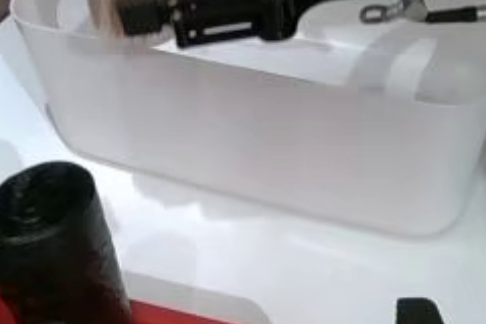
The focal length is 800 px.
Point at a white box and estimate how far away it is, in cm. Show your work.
Pixel: (351, 122)
Edges: (19, 28), (485, 135)
Apparent size = sqrt((485 - 19)^2 + (135 - 28)^2) = 478 px
Actual size: about 27.3 cm
Depth = focal length * actual size / apparent size = 800 * 27.3 / 478 = 45.7 cm
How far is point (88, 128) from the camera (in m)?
0.53
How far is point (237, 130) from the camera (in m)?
0.46
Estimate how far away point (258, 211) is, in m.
0.50
